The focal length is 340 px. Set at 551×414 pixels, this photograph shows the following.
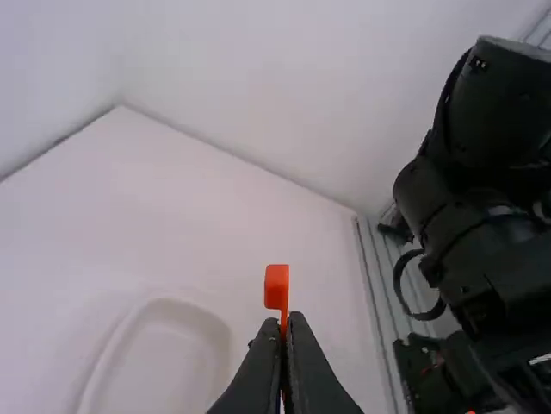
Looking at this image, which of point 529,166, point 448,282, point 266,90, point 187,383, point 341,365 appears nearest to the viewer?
point 448,282

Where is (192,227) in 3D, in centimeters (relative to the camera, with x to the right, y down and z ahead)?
(-16.7, 3.1, 62.2)

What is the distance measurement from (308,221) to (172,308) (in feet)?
1.436

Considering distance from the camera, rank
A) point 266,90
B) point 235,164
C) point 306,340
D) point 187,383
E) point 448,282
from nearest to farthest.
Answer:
1. point 306,340
2. point 448,282
3. point 187,383
4. point 266,90
5. point 235,164

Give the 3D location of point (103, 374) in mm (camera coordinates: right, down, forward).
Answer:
(-200, 183, 372)

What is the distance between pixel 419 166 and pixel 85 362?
0.403 metres

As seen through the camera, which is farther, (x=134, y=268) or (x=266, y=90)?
(x=266, y=90)

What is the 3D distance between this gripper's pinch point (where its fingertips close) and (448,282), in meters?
0.115

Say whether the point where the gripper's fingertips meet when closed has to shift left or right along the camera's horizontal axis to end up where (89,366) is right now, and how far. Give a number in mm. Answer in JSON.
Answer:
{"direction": "left", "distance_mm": 218}

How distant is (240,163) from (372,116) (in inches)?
13.86

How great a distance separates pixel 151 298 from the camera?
1.414 ft

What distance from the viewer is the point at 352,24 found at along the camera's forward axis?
2.337 ft

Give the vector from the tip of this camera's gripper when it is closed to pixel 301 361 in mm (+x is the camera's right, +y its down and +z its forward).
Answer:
(3, -5, -29)

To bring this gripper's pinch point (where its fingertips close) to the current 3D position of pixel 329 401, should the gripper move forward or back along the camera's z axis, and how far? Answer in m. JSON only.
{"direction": "back", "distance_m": 0.041}

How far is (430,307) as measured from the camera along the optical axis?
69.6cm

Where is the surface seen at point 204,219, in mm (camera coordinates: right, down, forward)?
(-153, 18, 655)

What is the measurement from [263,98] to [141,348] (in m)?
0.608

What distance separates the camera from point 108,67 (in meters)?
0.727

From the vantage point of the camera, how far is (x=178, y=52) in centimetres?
77.1

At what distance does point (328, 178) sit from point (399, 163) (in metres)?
0.187

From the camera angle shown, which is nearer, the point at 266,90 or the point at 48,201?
the point at 48,201

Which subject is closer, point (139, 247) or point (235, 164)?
point (139, 247)

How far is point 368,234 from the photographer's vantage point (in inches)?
33.34

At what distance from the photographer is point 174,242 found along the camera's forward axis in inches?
22.57

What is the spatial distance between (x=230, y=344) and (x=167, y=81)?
2.122 ft

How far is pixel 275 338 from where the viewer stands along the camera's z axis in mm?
77

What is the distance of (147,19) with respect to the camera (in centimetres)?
73.7
